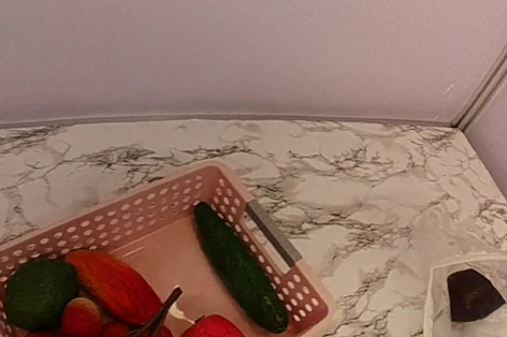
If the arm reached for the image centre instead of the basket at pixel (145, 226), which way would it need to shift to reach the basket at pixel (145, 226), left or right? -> left
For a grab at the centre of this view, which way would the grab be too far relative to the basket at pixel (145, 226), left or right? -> right
